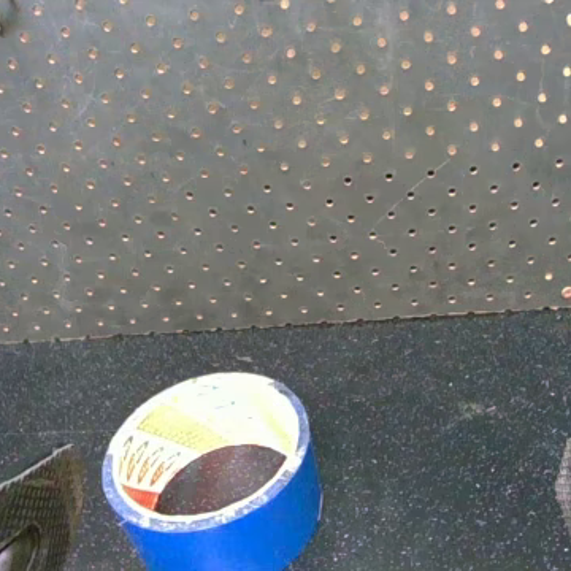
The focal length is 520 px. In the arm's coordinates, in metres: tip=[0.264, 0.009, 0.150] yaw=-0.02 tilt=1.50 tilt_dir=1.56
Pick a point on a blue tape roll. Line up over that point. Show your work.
Blue tape roll: at (251, 536)
Going straight down, the gripper lands: below the image
Gap right in the image ≈ -0.042 m
Gap up in the image ≈ 0.054 m
Image right, in the arm's axes = (cos(yaw), sin(yaw)) = (cos(-0.02), sin(-0.02)) = (1.000, -0.020)
Image up, in the arm's axes = (-sin(yaw), cos(yaw)) = (0.020, 1.000)
Move = gap right × image right + gap up × image up = -0.042 × (1.000, -0.020) + 0.054 × (0.020, 1.000) = (-0.041, 0.055) m
Target = tip + move = (0.264, 0.009) + (-0.041, 0.055) = (0.223, 0.064) m
Length of the move = √((-0.041)² + 0.055²) = 0.069 m
Lined up before the move (within 0.02 m)? 0.069 ≥ 0.02, so no
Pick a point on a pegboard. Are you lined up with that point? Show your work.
Pegboard: at (127, 167)
Going straight down, the gripper lands: below the image
Gap right in the image ≈ -0.131 m
Gap up in the image ≈ 0.250 m
Image right, in the arm's axes = (cos(yaw), sin(yaw)) = (cos(-0.02), sin(-0.02)) = (1.000, -0.020)
Image up, in the arm's axes = (-sin(yaw), cos(yaw)) = (0.020, 1.000)
Move = gap right × image right + gap up × image up = -0.131 × (1.000, -0.020) + 0.250 × (0.020, 1.000) = (-0.126, 0.253) m
Target = tip + move = (0.264, 0.009) + (-0.126, 0.253) = (0.138, 0.262) m
Length of the move = √((-0.126)² + 0.253²) = 0.283 m
Lined up (within 0.02 m)? 0.283 ≥ 0.02, so no
